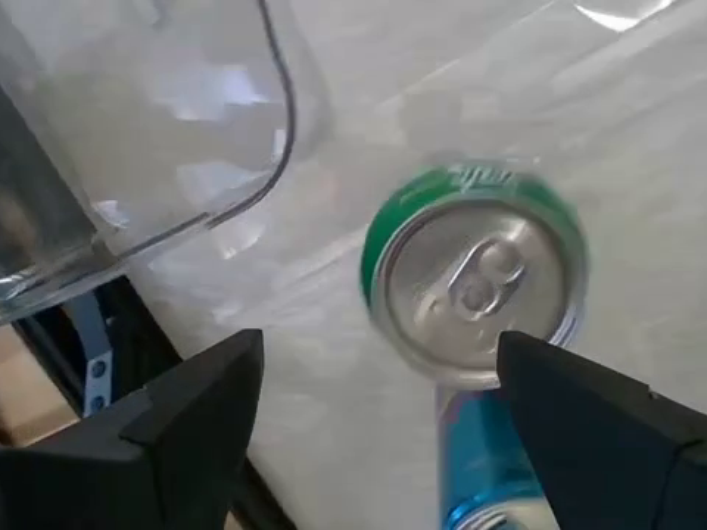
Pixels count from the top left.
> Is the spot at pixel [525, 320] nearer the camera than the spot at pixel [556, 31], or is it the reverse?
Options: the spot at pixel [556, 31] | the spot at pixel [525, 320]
the spot at pixel [525, 320]
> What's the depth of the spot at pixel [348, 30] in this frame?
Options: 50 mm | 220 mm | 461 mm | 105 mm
220 mm
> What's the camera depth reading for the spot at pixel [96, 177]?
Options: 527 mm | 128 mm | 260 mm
260 mm
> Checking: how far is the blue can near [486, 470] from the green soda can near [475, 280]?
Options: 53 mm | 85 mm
53 mm
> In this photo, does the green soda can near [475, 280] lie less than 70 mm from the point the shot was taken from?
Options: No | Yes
No
